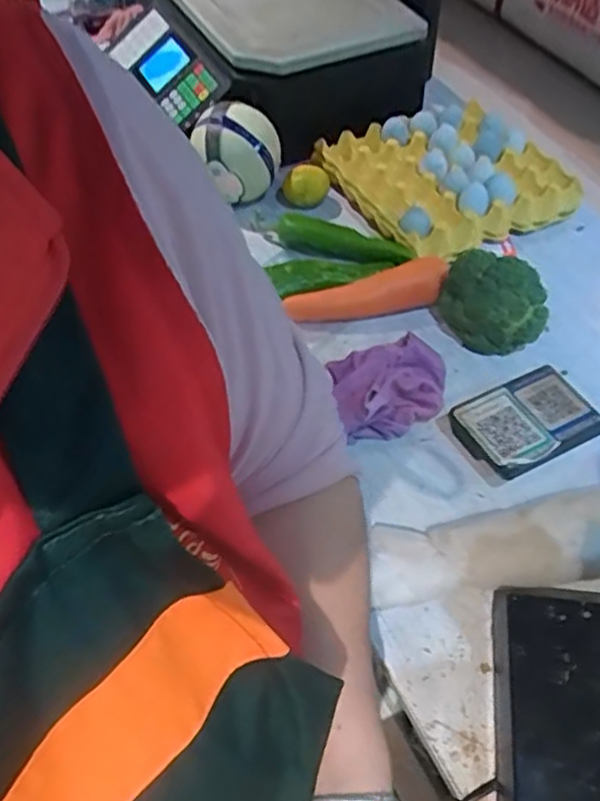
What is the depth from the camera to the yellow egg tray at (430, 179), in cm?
99.8
